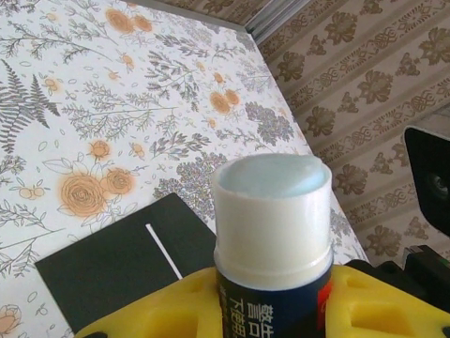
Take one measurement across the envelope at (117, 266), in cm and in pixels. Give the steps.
True size ≈ 17.4 cm
Edges: (54, 299), (204, 223)
Size in pixels = √((204 - 54)² + (299 - 223)²) = 168 px
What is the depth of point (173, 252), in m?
0.384
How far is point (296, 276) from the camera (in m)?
0.068
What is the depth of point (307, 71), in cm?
79.9
